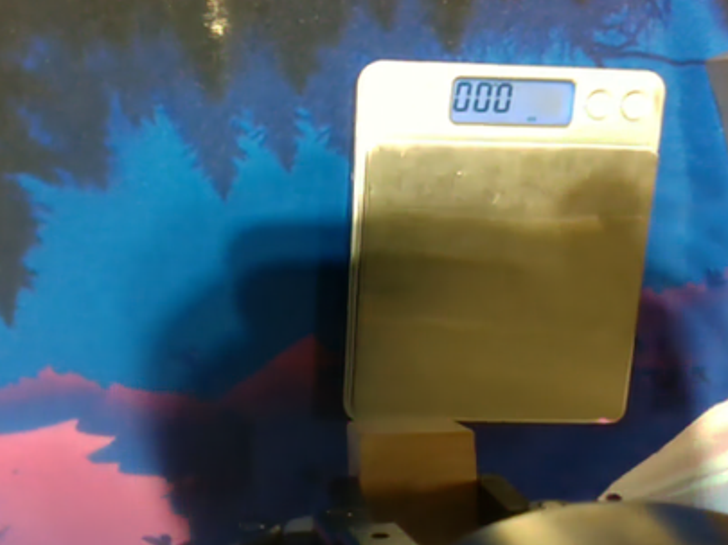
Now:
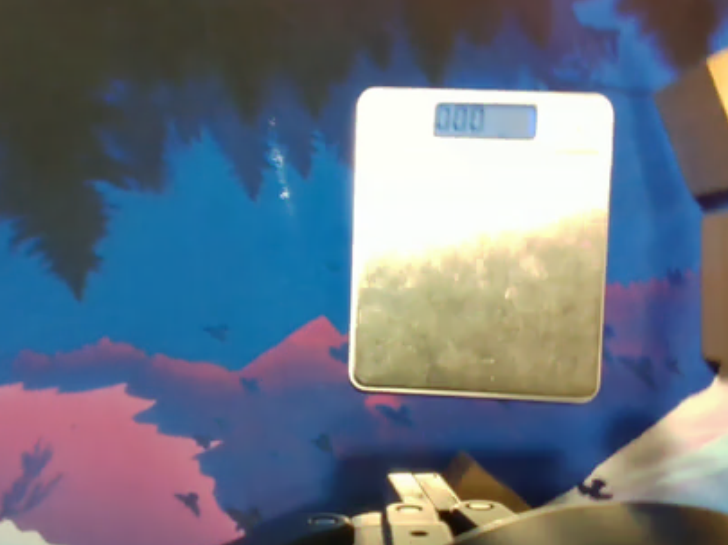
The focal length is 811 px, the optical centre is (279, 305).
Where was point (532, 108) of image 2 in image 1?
[570, 84]
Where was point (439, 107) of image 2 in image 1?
[458, 82]
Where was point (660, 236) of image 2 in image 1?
[701, 230]
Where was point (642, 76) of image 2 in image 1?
[697, 41]
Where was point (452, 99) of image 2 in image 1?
[473, 73]
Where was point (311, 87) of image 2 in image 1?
[295, 51]
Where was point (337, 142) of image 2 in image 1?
[327, 123]
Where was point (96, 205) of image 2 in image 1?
[23, 208]
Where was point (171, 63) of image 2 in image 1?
[110, 19]
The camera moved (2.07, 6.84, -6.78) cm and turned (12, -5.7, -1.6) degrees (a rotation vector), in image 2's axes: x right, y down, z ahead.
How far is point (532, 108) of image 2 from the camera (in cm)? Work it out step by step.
Match in image 1: (570, 84)
Lens distortion: small
Corrected for the turn = (570, 84) rotated by (-12, 5.7, 1.6) degrees = (657, 263)
Disparity in y = 263 - 108 = 155 px
Pixels from centre = 263 - 305 = -42 px
Depth = (focal length * move down - pixels from centre * move ahead) / disparity = (811 * 6.84 - (-42) * (-6.78)) / 155 = (5547.24 - 284.76) / 155 = 5262.48 / 155 = 34.0 cm
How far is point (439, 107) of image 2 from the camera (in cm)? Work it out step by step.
Match in image 1: (458, 82)
Lens distortion: small
Corrected for the turn = (458, 82) rotated by (-12, 5.7, 1.6) degrees = (541, 260)
Disparity in y = 260 - 107 = 153 px
Pixels from centre = 260 - 305 = -45 px
Depth = (focal length * move down - pixels from centre * move ahead) / disparity = (811 * 6.84 - (-45) * (-6.78)) / 153 = (5547.24 - 305.1) / 153 = 5242.14 / 153 = 34.3 cm
